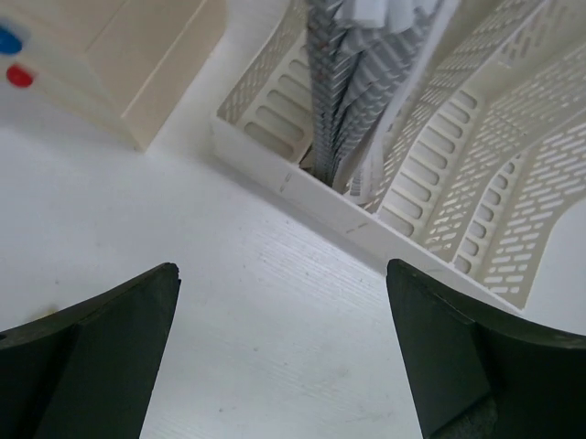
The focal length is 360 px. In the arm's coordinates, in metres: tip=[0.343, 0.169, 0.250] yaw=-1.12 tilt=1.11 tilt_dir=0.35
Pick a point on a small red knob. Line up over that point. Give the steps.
Small red knob: at (19, 77)
Where the gripper would land: (247, 291)
Gap right in the picture ≈ -0.206 m
Gap up in the picture ≈ 0.181 m
Picture right, in the arm's axes = (cos(yaw), sin(yaw)) = (cos(-1.12), sin(-1.12)) = (0.436, -0.900)
Picture up, in the arm's axes = (-sin(yaw), cos(yaw)) = (0.900, 0.436)
Move = gap right · picture right + gap up · picture up = -0.206 · (0.436, -0.900) + 0.181 · (0.900, 0.436) = (0.073, 0.264) m
Target = tip + move = (0.343, 0.169) + (0.073, 0.264) = (0.416, 0.433) m
Distance to move = √(0.073² + 0.264²) = 0.274 m
Lined up already (within 0.02 m)? 0.274 ≥ 0.02, so no
